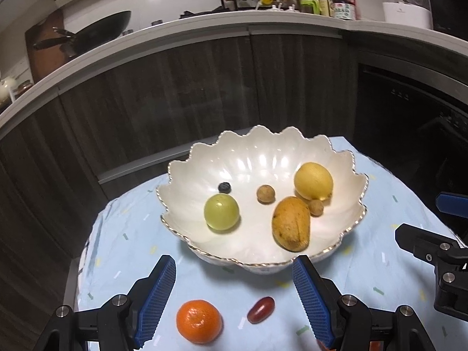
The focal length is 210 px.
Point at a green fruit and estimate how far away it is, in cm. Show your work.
Pixel: (222, 214)
Endpoints: (221, 193), (221, 230)
Span in pixels = 230 - 193 = 37 px
Physical span ~ 4.8 cm
Depth = focal length * physical span / span in pixels = 210 * 4.8 / 37 = 27.2 cm
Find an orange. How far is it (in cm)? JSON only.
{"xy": [198, 319], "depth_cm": 17.5}
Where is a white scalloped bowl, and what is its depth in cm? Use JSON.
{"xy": [262, 156], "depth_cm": 37.8}
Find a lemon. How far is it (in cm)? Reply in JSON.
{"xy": [312, 179], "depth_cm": 27.7}
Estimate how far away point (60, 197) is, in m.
0.593
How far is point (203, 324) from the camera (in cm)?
17.2
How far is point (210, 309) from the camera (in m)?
0.187
